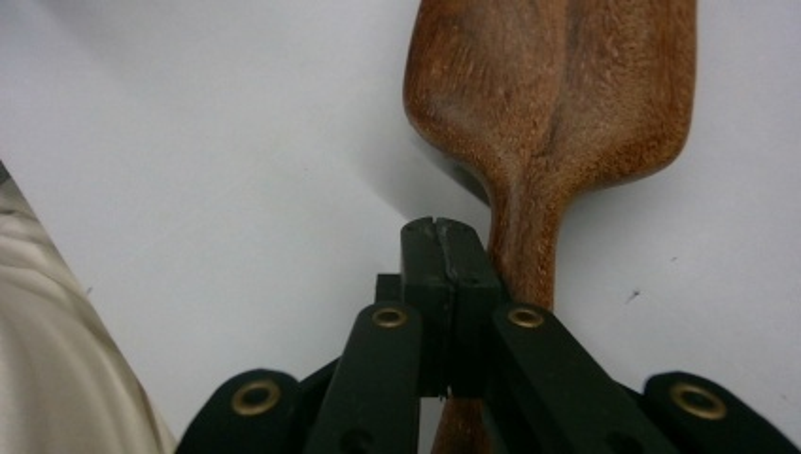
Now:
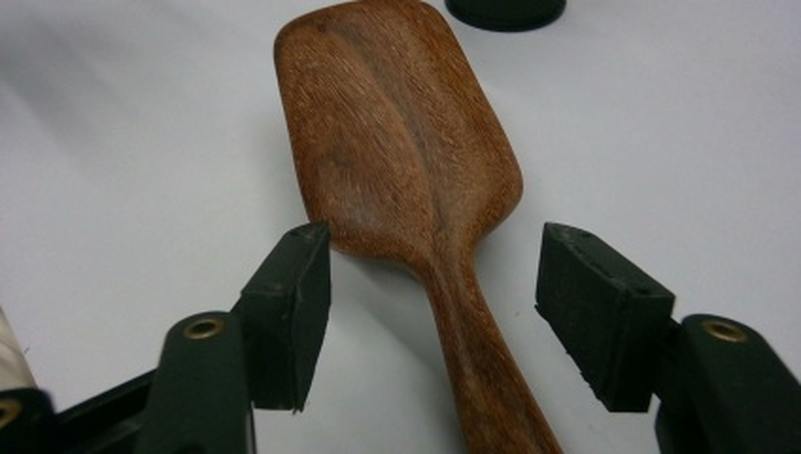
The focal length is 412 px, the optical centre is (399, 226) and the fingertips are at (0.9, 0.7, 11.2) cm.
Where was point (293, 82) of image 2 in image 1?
out of view
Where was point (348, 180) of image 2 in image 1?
[464, 54]
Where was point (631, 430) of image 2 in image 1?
out of view
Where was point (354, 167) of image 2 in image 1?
[478, 41]
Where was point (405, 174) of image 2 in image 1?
[534, 71]
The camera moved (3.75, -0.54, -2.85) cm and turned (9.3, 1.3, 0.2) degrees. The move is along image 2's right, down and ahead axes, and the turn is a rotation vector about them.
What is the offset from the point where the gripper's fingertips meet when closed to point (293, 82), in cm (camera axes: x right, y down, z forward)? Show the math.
Match in image 1: out of view, so can't triangulate
Depth by eye: about 16.5 cm
Right of the camera = (x - centre x) * depth / focal length = (293 - 399) * 16.5 / 412 = -4.2 cm
Down from the camera = (y - centre y) * depth / focal length = (82 - 226) * 16.5 / 412 = -5.8 cm
Offset = (right, down, depth) - fingertips = (-4.2, -5.8, 16.5) - (0.9, 0.7, 11.2) = (-5.1, -6.5, 5.3) cm
Between the fingers? no
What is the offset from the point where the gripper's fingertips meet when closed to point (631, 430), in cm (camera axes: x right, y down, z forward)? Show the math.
Match in image 1: out of view, so can't triangulate
Depth by eye: about 12.9 cm
Right of the camera = (x - centre x) * depth / focal length = (631 - 399) * 12.9 / 412 = 7.3 cm
Down from the camera = (y - centre y) * depth / focal length = (430 - 226) * 12.9 / 412 = 6.4 cm
Offset = (right, down, depth) - fingertips = (7.3, 6.4, 12.9) - (0.9, 0.7, 11.2) = (6.4, 5.7, 1.7) cm
Between the fingers? no
